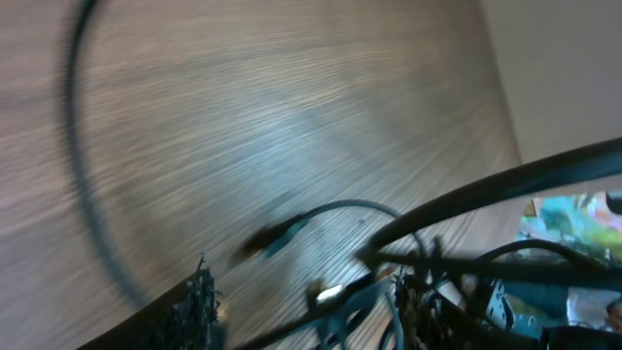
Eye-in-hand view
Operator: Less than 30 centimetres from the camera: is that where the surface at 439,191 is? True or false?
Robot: False
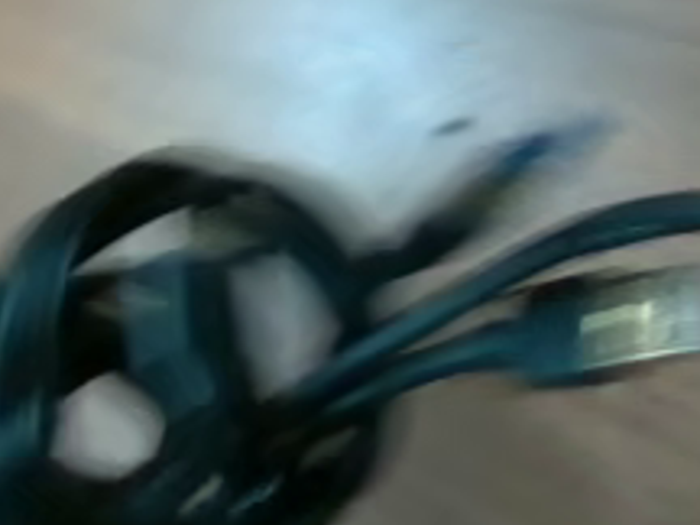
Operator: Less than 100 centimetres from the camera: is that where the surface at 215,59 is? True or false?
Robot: True
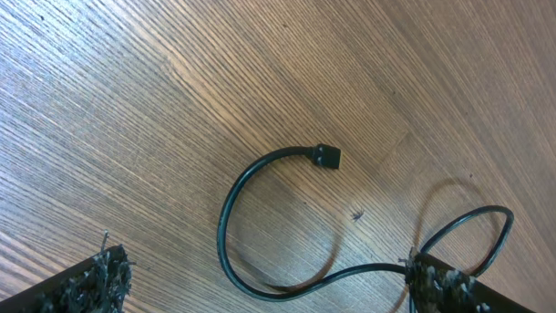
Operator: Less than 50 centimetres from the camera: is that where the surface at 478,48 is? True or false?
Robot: True
